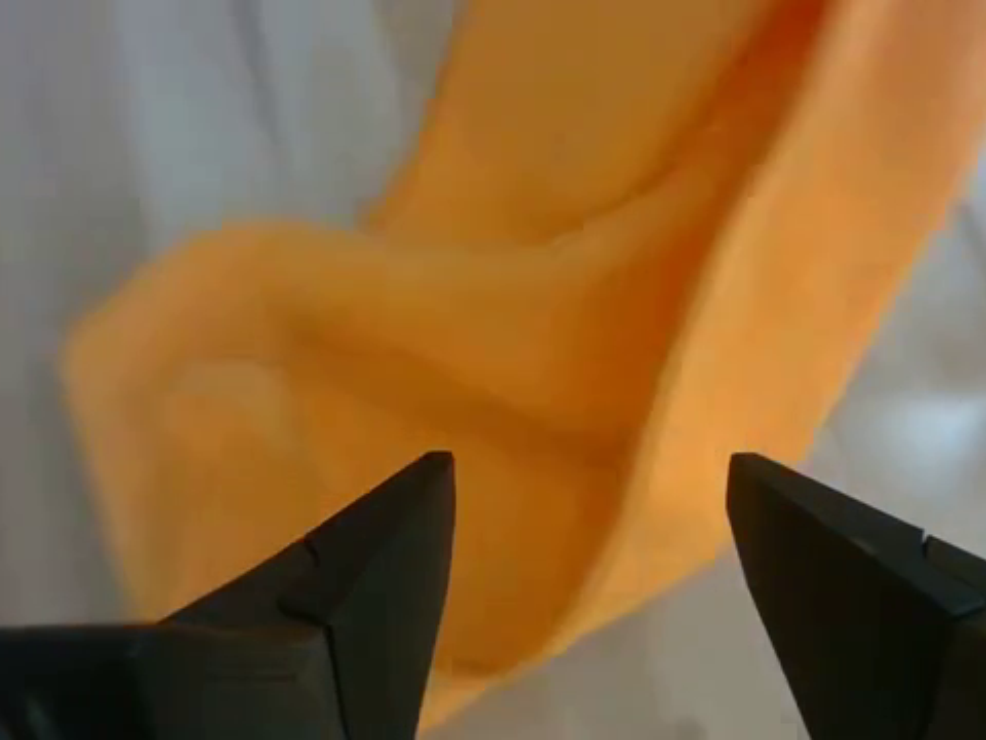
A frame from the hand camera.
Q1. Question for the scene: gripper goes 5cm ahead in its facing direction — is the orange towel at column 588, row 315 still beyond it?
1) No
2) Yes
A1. 2

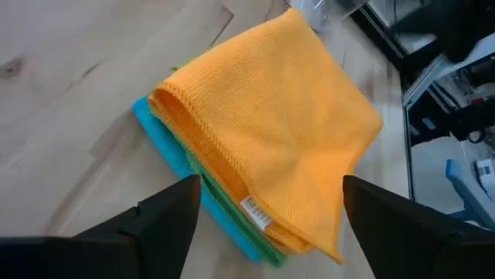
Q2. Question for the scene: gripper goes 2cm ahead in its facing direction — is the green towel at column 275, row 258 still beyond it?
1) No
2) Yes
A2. 2

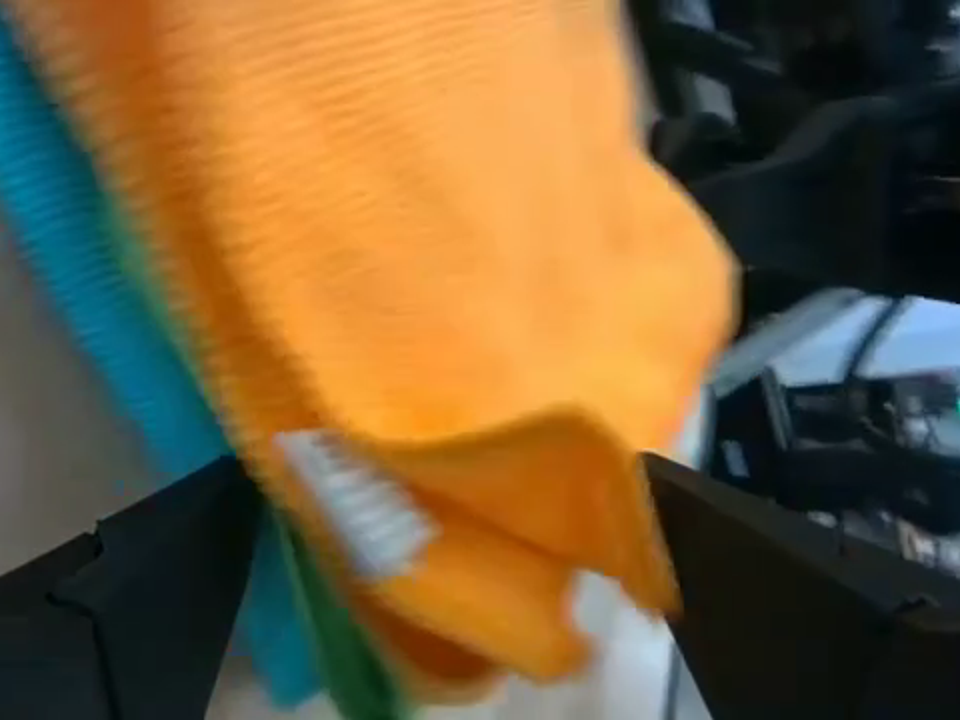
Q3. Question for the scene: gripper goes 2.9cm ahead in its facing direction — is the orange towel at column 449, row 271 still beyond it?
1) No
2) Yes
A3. 1

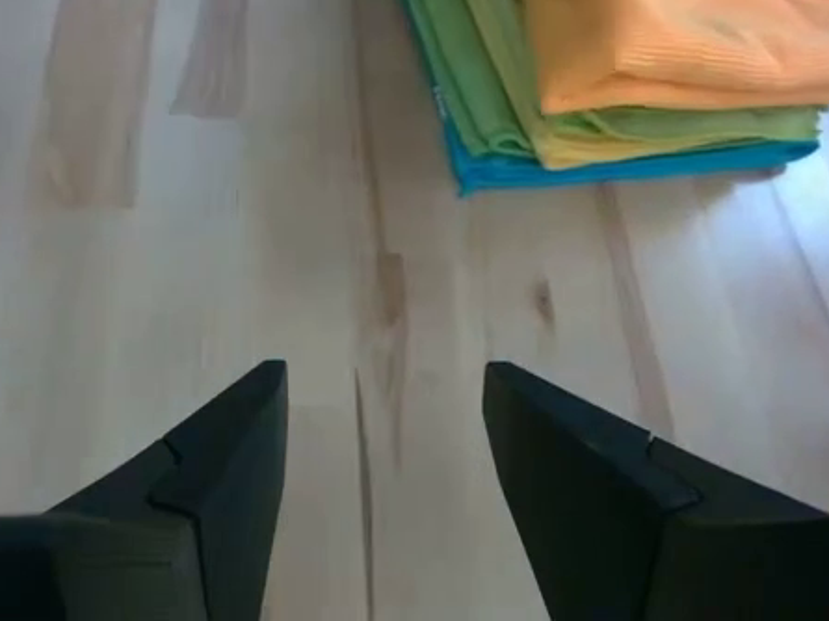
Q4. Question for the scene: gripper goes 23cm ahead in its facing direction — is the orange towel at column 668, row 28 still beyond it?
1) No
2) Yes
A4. 1

